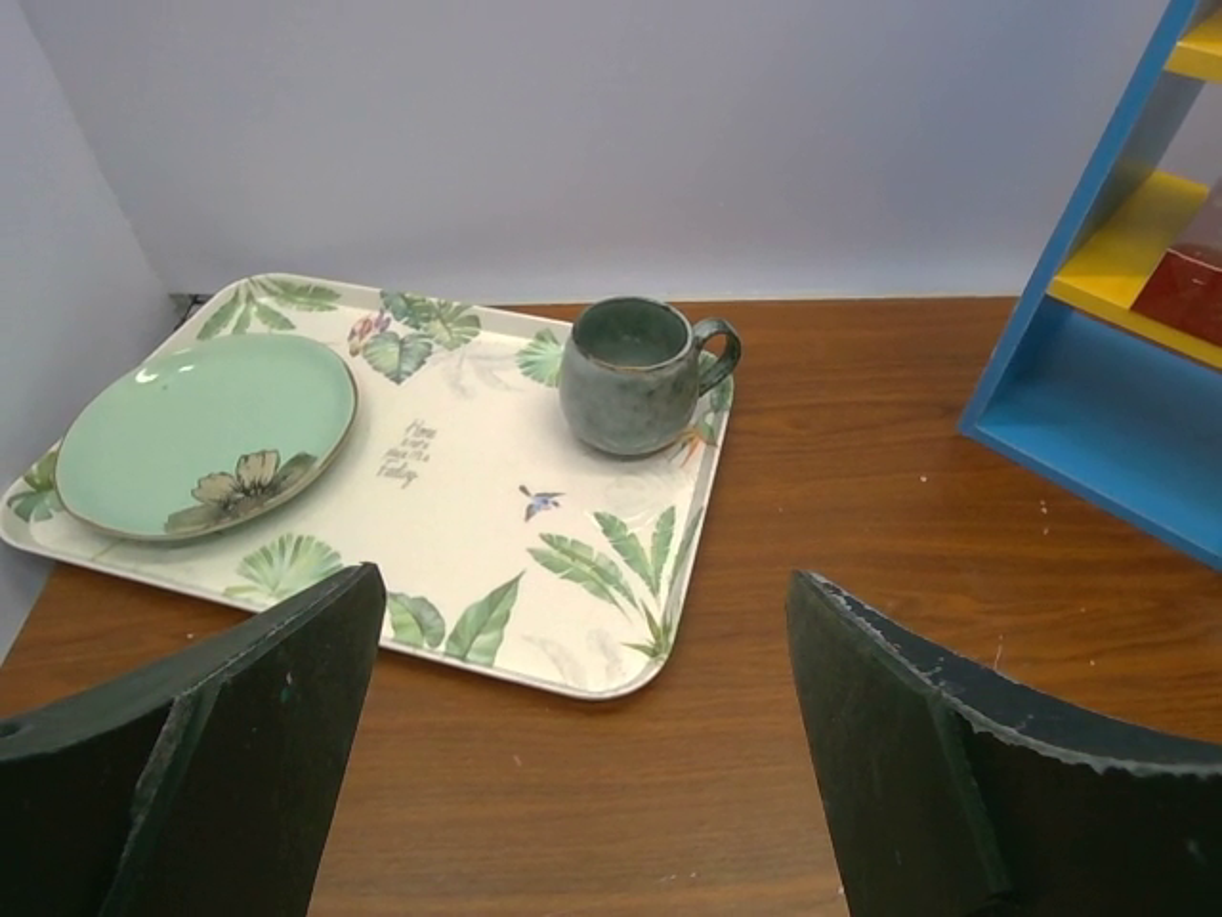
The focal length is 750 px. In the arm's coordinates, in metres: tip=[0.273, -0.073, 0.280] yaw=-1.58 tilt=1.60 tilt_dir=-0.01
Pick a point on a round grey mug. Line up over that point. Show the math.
Round grey mug: at (634, 373)
Going straight down, the gripper lands at: (597, 916)
Gap right in the image ≈ 0.018 m
Gap up in the image ≈ 0.274 m
Image right, in the arm's axes = (cos(yaw), sin(yaw)) = (cos(-1.58), sin(-1.58)) = (-0.009, -1.000)
Image up, in the arm's axes = (-sin(yaw), cos(yaw)) = (1.000, -0.009)
Move = gap right × image right + gap up × image up = 0.018 × (-0.009, -1.000) + 0.274 × (1.000, -0.009) = (0.274, -0.020) m
Target = tip + move = (0.273, -0.073) + (0.274, -0.020) = (0.547, -0.093) m
Length of the move = √(0.274² + (-0.020)²) = 0.275 m
Lined up before moving (within 0.02 m)? 0.275 ≥ 0.02, so no
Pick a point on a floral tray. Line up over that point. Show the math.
Floral tray: at (537, 554)
Going straight down, the gripper lands at: (597, 916)
Gap right in the image ≈ -0.043 m
Gap up in the image ≈ 0.201 m
Image right, in the arm's axes = (cos(yaw), sin(yaw)) = (cos(-1.58), sin(-1.58)) = (-0.009, -1.000)
Image up, in the arm's axes = (-sin(yaw), cos(yaw)) = (1.000, -0.009)
Move = gap right × image right + gap up × image up = -0.043 × (-0.009, -1.000) + 0.201 × (1.000, -0.009) = (0.201, 0.041) m
Target = tip + move = (0.273, -0.073) + (0.201, 0.041) = (0.474, -0.032) m
Length of the move = √(0.201² + 0.041²) = 0.205 m
Lined up before moving (within 0.02 m)? 0.205 ≥ 0.02, so no
